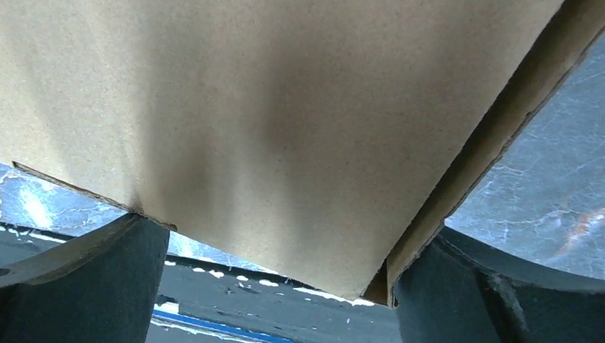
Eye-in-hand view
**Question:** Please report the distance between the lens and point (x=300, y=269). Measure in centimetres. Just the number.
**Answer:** 11.6

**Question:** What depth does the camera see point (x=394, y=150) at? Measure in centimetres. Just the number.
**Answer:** 8.0

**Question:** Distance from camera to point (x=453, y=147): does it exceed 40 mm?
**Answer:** Yes.

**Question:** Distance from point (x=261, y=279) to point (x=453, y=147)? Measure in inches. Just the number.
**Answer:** 7.0

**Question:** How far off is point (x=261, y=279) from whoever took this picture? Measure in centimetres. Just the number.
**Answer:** 22.9

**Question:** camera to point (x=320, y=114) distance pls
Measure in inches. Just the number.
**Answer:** 3.1

